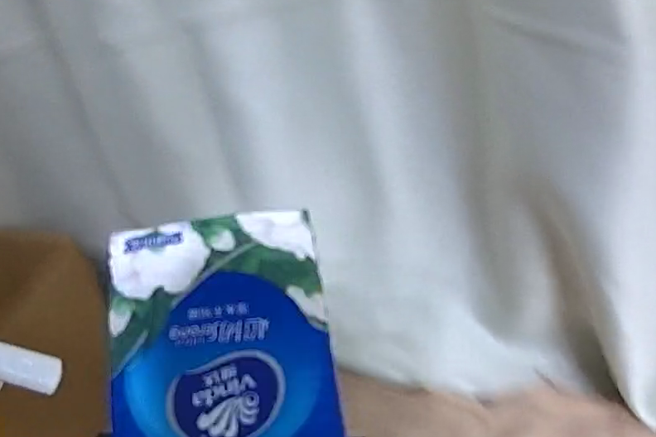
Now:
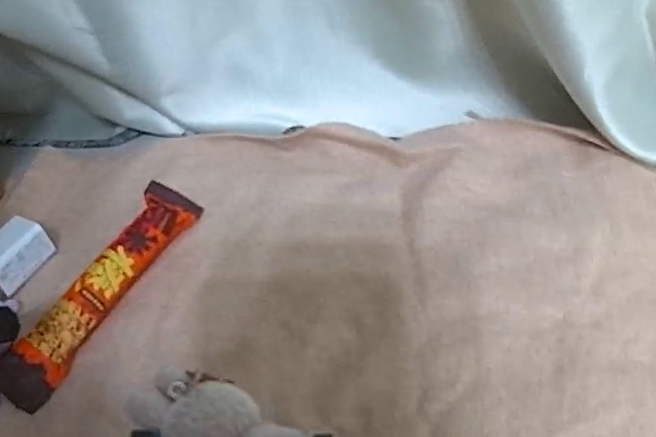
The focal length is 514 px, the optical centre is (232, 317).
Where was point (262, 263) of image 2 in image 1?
out of view
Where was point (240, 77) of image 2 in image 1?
[368, 321]
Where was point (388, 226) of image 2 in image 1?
out of view
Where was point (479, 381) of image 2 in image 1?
out of view
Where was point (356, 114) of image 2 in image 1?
[454, 364]
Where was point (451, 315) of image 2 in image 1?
out of view
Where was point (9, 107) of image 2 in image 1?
hidden
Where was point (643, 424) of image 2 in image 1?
out of view
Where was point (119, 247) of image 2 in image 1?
out of view
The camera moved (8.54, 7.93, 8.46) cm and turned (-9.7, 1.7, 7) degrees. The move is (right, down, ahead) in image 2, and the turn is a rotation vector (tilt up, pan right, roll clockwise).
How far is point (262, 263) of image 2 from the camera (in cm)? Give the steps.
Same point in image 1: out of view, so can't triangulate
Depth by eye ≈ 24.5 cm
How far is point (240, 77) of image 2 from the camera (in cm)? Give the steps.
Same point in image 1: (368, 321)
Lens distortion: too large to triangulate
Depth by eye ≈ 30.6 cm
